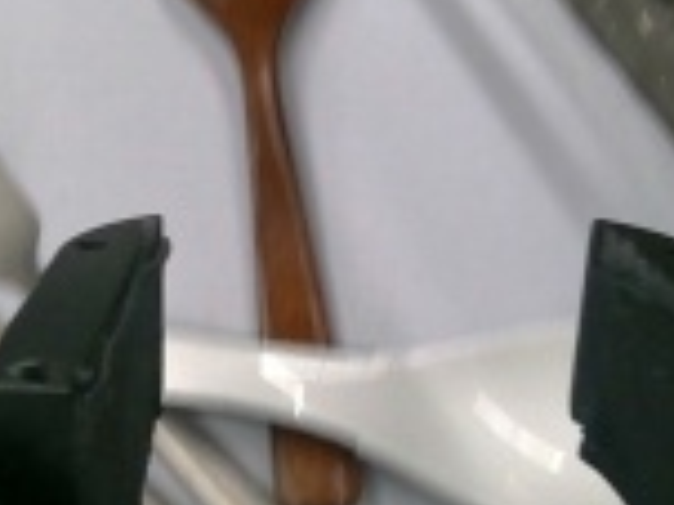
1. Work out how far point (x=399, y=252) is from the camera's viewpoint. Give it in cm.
The depth is 20.9 cm.
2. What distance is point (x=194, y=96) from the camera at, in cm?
Maybe 22.9 cm.
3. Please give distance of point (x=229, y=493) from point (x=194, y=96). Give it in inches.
Roughly 3.8 in in a straight line.
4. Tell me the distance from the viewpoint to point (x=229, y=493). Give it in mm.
Point (x=229, y=493) sits about 182 mm away.
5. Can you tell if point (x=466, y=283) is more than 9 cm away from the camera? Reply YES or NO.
YES
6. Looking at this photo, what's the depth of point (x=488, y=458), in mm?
About 177 mm from the camera.
